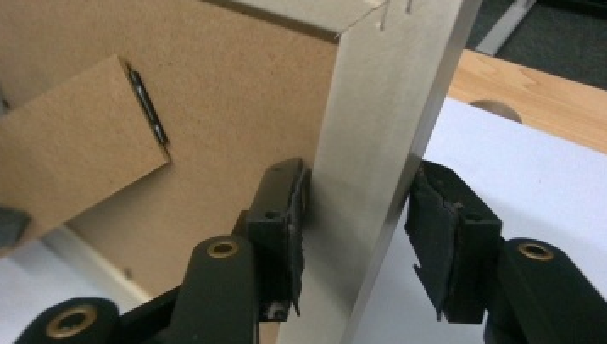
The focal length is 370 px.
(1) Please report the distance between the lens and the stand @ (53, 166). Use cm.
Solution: 17.0 cm.
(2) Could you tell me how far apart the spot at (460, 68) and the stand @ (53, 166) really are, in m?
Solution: 0.336 m.
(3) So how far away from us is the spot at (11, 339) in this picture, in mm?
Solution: 218 mm.
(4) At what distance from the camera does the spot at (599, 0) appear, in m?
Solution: 1.411 m.
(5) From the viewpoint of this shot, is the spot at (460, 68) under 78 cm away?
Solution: Yes.
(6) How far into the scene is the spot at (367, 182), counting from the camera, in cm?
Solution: 8.7 cm.
